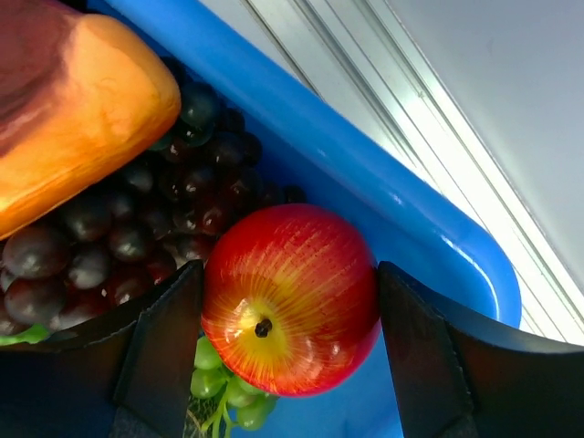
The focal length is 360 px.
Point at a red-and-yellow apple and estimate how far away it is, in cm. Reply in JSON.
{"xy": [287, 296], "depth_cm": 12.1}
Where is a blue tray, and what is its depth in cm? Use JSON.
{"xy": [411, 210], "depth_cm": 11.9}
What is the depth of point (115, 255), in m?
0.155
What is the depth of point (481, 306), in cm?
12.7
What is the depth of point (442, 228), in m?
0.120
